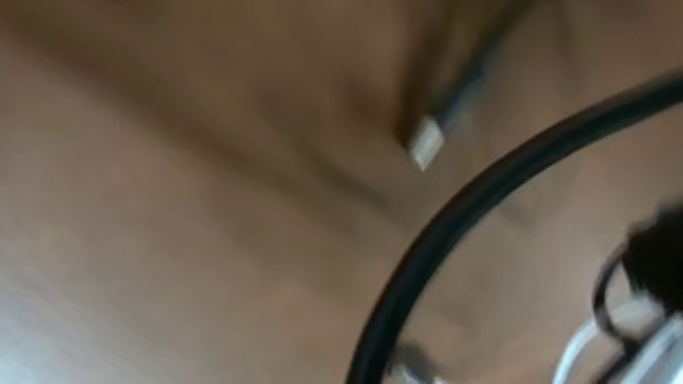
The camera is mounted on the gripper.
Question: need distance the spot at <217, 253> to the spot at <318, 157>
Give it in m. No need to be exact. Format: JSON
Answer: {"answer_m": 0.04}

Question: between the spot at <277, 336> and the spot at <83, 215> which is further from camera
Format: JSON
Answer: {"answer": "spot at <277, 336>"}

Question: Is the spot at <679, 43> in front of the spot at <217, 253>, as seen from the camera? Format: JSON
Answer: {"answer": false}

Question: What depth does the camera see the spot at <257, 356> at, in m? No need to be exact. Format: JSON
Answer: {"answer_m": 0.21}

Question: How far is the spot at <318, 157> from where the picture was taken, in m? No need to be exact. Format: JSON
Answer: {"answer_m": 0.21}

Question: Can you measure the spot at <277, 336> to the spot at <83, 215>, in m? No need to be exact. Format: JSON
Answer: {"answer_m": 0.07}

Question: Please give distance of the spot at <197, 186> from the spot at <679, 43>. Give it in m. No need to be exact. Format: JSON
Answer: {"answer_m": 0.23}

